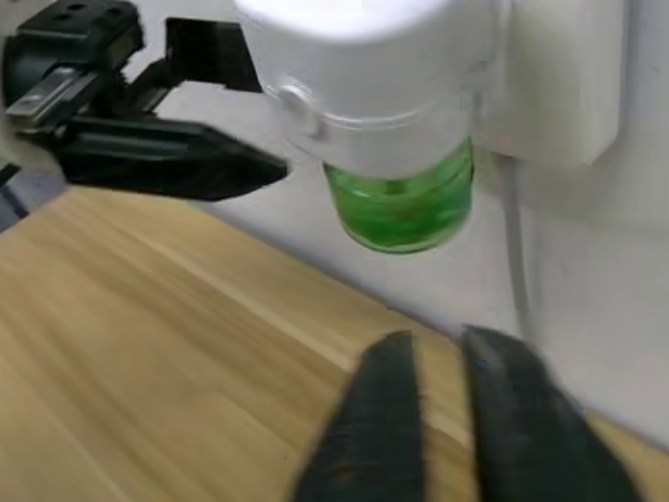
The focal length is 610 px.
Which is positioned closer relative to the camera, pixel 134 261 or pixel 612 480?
pixel 612 480

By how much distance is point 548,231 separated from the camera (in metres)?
0.27

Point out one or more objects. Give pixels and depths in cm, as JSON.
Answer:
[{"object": "green liquid bottle", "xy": [401, 201], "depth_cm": 16.0}]

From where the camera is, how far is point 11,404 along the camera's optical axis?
0.47 m

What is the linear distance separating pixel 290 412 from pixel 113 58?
25.1 centimetres

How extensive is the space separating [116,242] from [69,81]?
0.39 meters

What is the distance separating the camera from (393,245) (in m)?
0.18

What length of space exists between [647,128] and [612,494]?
17.7 cm

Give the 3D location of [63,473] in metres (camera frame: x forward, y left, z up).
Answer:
(0.407, 0.178, -0.147)

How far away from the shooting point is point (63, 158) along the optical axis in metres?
0.21

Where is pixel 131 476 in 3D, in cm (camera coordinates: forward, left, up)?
(39.6, 13.0, -14.6)

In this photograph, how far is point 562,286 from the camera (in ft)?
0.94

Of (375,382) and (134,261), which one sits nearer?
(375,382)

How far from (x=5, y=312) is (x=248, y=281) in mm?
220

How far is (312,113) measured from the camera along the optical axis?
135 mm

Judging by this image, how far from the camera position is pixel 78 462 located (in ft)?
1.35

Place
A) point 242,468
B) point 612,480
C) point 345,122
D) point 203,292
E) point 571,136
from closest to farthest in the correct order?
point 612,480 → point 345,122 → point 571,136 → point 242,468 → point 203,292

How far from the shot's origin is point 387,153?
0.14 m
